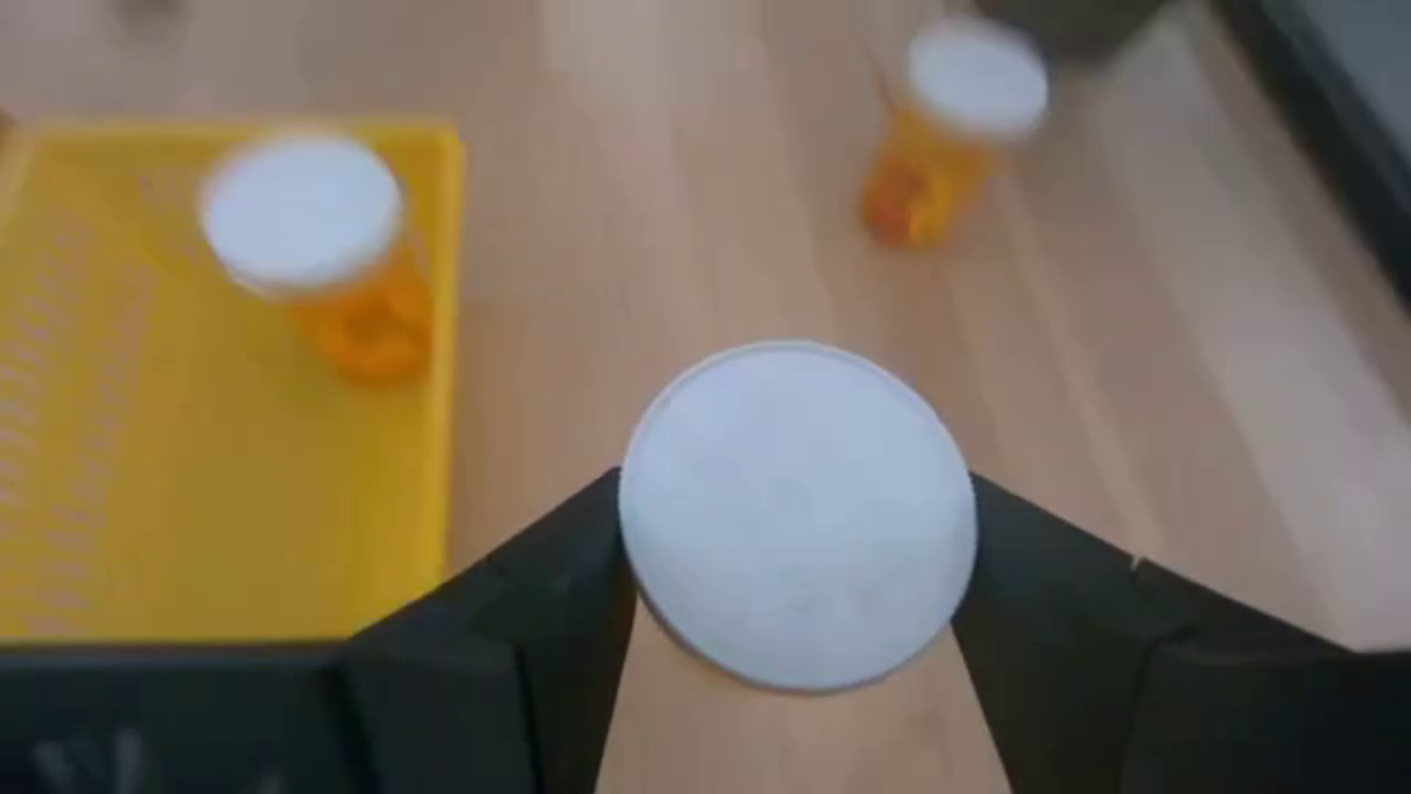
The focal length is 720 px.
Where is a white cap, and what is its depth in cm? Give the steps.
Location: (796, 499)
Endpoints: (620, 516), (975, 516)
Apparent size = 975 − 620 = 355 px
Real size ≈ 4.5 cm
Depth = focal length × real size ÷ apparent size = 720 × 4.5 ÷ 355 = 9.1 cm
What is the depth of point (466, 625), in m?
0.06
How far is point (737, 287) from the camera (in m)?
0.26
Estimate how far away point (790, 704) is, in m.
0.20
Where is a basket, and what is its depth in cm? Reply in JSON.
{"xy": [223, 481], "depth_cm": 20.6}
